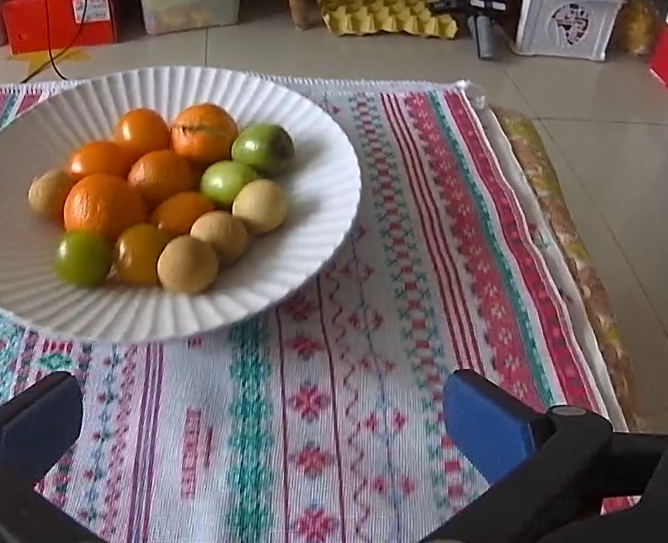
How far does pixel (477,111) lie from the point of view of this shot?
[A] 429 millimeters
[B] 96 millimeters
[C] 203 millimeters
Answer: A
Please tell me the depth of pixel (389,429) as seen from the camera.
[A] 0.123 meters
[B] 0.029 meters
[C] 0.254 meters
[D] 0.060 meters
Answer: C
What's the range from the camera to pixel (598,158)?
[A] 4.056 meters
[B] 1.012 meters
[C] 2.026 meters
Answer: B
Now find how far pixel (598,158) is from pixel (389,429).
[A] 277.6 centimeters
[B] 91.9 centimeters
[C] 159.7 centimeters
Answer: B
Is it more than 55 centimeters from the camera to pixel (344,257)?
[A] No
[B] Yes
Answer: A
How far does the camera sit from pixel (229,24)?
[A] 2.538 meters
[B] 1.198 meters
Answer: B
